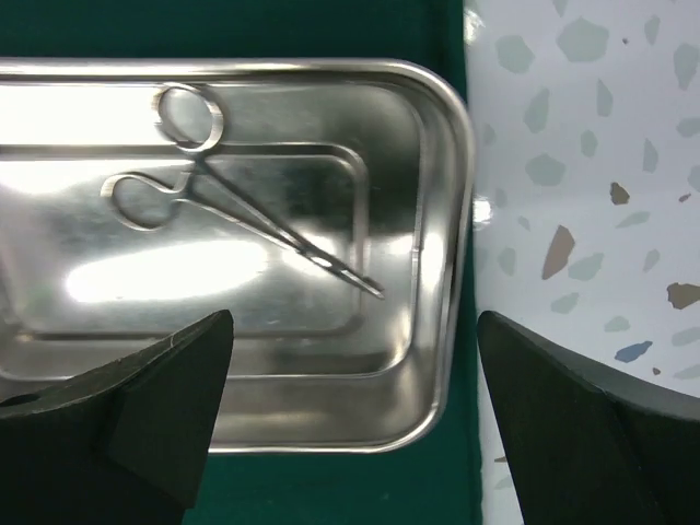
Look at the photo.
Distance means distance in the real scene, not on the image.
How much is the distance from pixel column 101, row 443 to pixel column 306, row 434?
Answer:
132 millimetres
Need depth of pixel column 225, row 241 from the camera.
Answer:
194 millimetres
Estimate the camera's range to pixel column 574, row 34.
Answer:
164 millimetres
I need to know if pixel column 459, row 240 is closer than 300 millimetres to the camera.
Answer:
yes
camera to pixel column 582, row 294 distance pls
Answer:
214 millimetres
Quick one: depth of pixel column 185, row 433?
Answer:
108 millimetres
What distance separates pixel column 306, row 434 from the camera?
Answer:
195 millimetres
